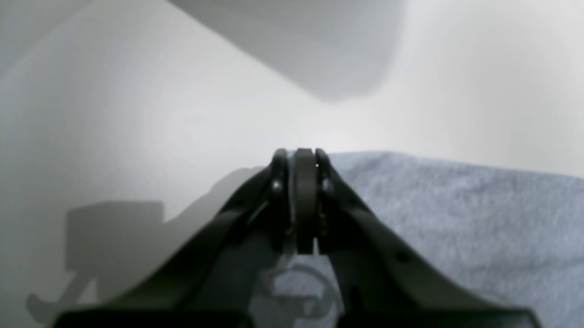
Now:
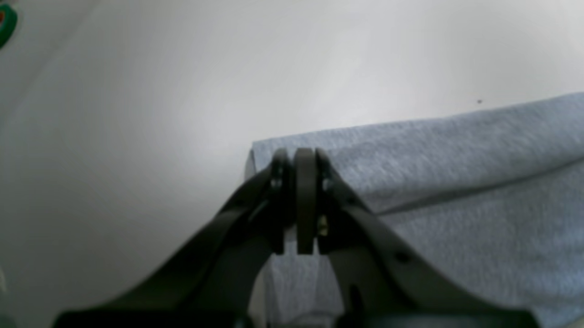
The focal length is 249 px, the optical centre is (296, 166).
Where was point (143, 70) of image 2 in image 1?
[47, 199]
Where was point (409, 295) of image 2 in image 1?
on the gripper
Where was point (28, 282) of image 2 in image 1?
out of view
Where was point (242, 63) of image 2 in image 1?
hidden
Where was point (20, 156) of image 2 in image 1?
out of view
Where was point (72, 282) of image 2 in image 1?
out of view
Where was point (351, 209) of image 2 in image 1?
on the gripper
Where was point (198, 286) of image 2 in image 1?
on the gripper
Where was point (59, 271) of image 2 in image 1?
out of view
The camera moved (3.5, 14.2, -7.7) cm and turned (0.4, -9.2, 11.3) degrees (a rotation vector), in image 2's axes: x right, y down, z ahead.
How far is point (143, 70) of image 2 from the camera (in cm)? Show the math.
In image 1: (47, 199)
Lens distortion: small
Corrected for the turn = (47, 199) rotated by (-0.4, 9.2, -11.3) degrees = (125, 235)
Disparity in y = 235 - 70 = 165 px
Pixels from centre = 235 - 166 = 69 px
Depth = (focal length * move down - pixels from centre * move ahead) / disparity = (249 * 14.2 - 69 * (-7.7)) / 165 = (3535.8 - (-531.3)) / 165 = 4067.1 / 165 = 24.6 cm
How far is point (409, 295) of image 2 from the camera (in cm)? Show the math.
In image 1: it moves with the camera, so can't triangulate
Depth ≈ 4.9 cm
